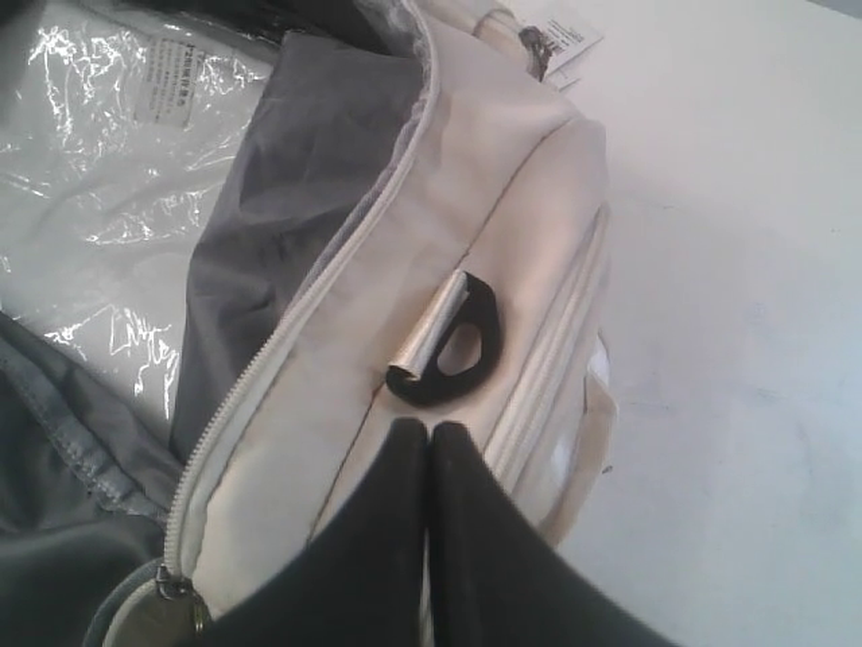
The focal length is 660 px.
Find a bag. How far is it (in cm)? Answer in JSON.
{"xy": [396, 256], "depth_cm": 23.4}
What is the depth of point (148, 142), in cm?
36.6
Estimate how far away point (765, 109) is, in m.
0.49
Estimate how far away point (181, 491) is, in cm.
18.8
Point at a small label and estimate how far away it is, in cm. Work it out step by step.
Position in the image: (175, 61)
Opposite edges: (144, 78), (194, 89)
Span in pixels = √((194 - 144)² + (89 - 78)²) = 51 px
Physical span ≈ 2.9 cm
Depth = focal length · physical span / span in pixels = 660 · 2.9 / 51 = 37.5 cm
